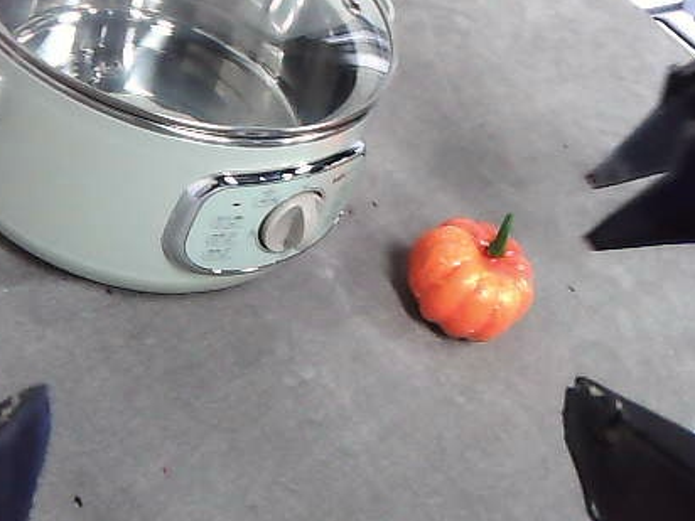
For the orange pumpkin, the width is 3.1 inches.
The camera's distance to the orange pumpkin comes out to 19.0 inches.
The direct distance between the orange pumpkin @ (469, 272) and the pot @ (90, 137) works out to 9.9 inches.
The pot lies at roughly 13.6 inches from the camera.
